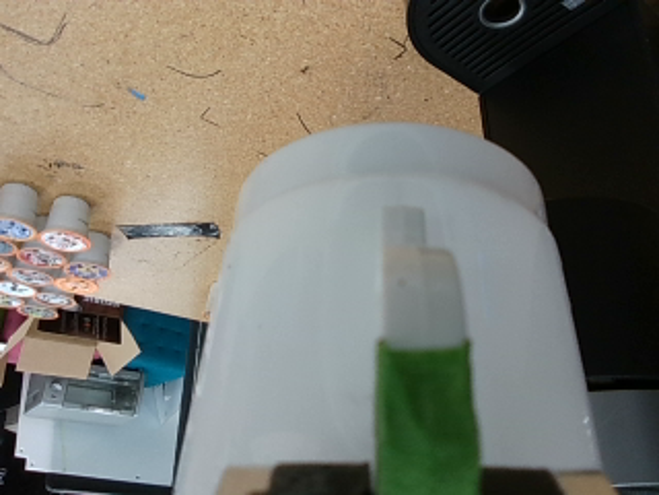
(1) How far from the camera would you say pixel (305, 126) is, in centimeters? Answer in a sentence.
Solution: The distance from the camera to pixel (305, 126) is 54.5 centimeters.
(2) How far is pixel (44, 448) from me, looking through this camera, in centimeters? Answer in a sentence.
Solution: Along the camera's viewing axis, pixel (44, 448) is 262.0 centimeters out.
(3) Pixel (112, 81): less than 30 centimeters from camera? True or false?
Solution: False.
